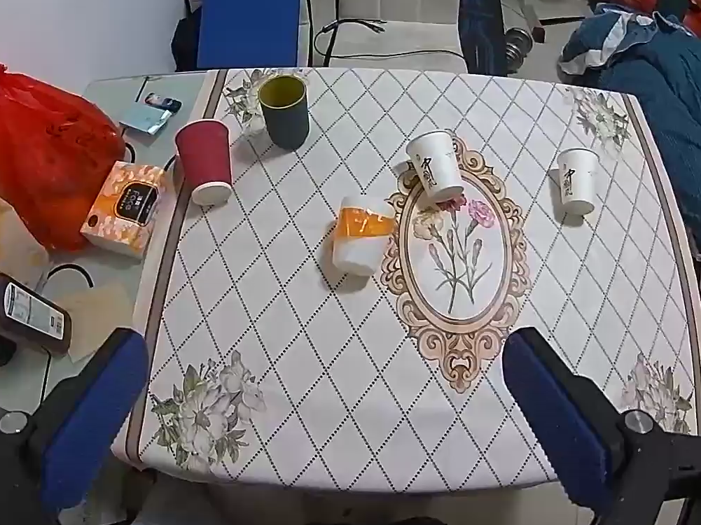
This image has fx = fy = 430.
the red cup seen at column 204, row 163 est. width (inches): 3.1
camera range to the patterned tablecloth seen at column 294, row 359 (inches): 20.9
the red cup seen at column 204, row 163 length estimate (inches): 5.5
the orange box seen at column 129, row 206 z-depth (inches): 23.7
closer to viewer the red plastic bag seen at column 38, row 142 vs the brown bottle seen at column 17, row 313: brown bottle
